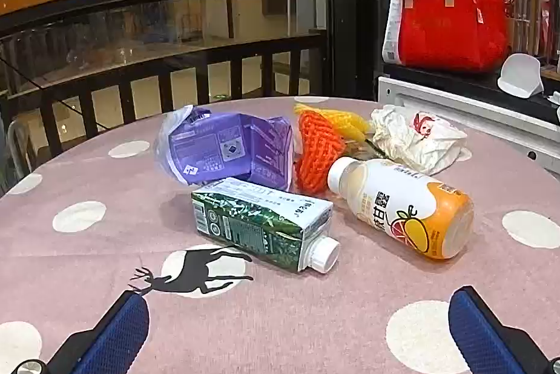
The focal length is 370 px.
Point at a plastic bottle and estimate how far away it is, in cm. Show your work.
Location: (405, 208)
Edges: (387, 234), (414, 171)
Span in the image = √((414 − 387)² + (234 − 171)²) = 69 px
Real span ≈ 5.6 cm
Depth = focal length × real span ÷ span in the image = 370 × 5.6 ÷ 69 = 30.0 cm
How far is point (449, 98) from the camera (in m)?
0.758
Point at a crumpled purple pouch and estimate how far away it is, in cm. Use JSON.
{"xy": [221, 150], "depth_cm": 33.6}
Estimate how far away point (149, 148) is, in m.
0.535
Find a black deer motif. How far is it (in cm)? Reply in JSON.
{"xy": [194, 268], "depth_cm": 29.1}
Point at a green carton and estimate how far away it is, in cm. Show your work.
Location: (260, 223)
Edges: (251, 252), (267, 186)
Span in the image = √((267 − 251)² + (252 − 186)²) = 68 px
Real span ≈ 5.5 cm
Depth = focal length × real span ÷ span in the image = 370 × 5.5 ÷ 68 = 29.9 cm
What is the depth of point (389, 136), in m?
0.440
